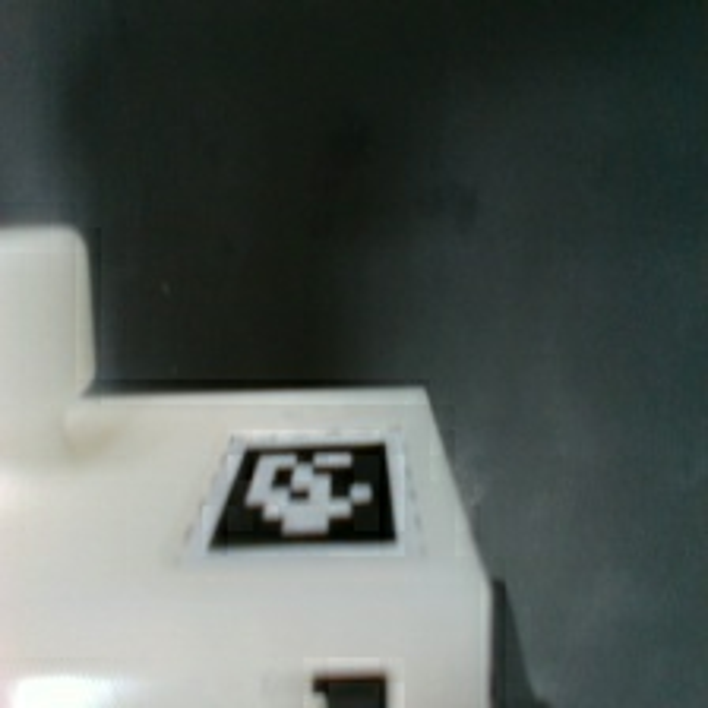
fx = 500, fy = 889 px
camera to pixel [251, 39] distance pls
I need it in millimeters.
about 123 millimeters
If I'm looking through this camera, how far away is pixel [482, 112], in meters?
about 0.124 meters
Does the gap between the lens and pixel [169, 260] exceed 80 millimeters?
yes
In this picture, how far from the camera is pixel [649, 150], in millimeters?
about 125 millimeters
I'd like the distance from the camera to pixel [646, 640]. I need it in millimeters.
about 150 millimeters
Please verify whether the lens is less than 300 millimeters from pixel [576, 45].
yes
